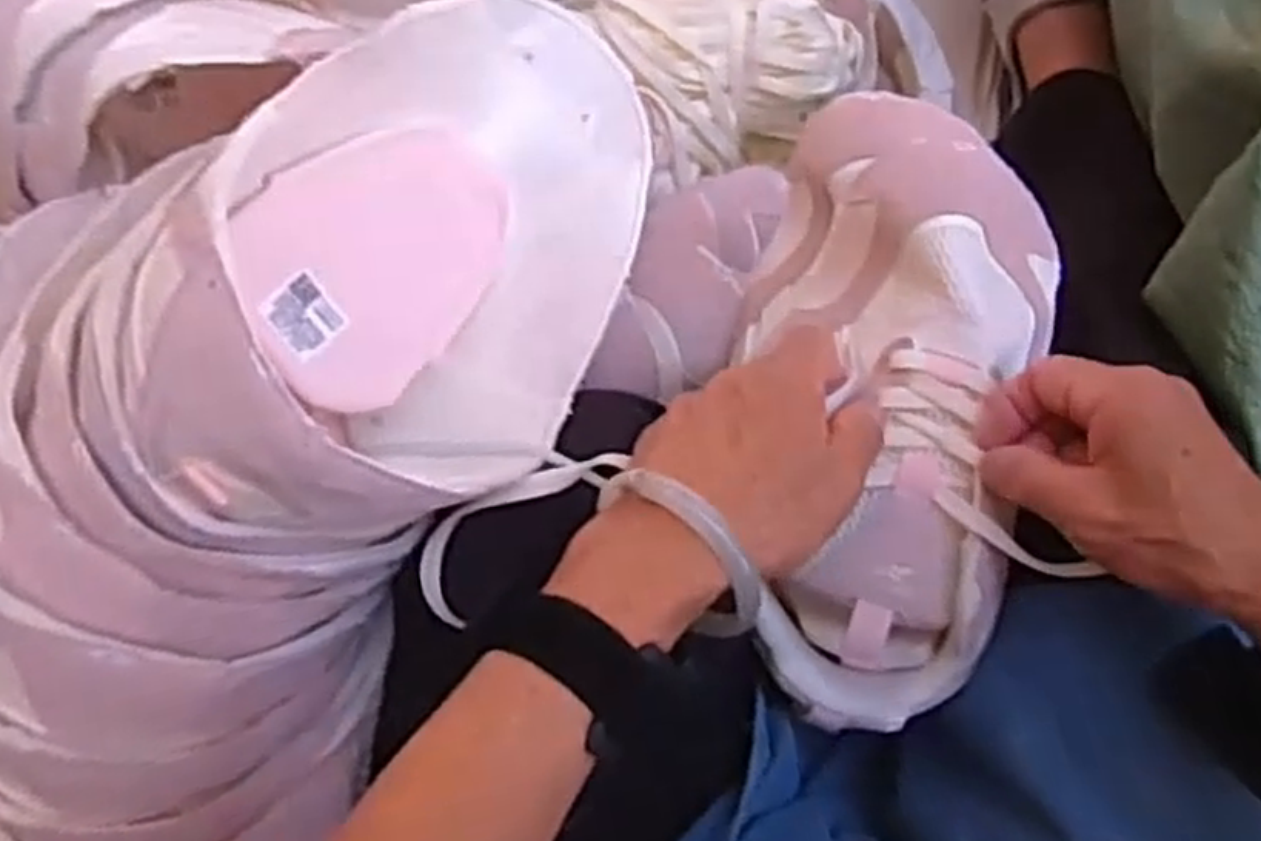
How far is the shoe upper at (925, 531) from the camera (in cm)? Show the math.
Opposite edges: (913, 99), (868, 732)
Real size ~ 26.8 cm
Apparent size = sqrt((913 - 868)**2 + (732 - 99)**2) = 635 px
Focal length ~ 1160 px
Distance = focal length * real size / apparent size = 1160 * 26.8 / 635 = 49.0 cm
